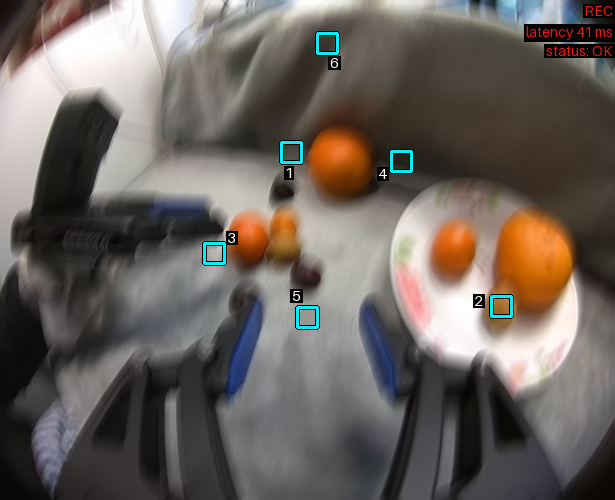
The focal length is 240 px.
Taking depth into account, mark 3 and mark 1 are 16.5 cm apart.
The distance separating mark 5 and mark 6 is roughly 23.6 cm.
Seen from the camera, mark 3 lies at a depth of 21.6 cm.
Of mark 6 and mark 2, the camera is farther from mark 6.
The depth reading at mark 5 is 16.3 cm.
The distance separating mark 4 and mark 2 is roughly 16.3 cm.
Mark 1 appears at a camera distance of 29.4 cm.
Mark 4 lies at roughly 21.5 cm from the camera.
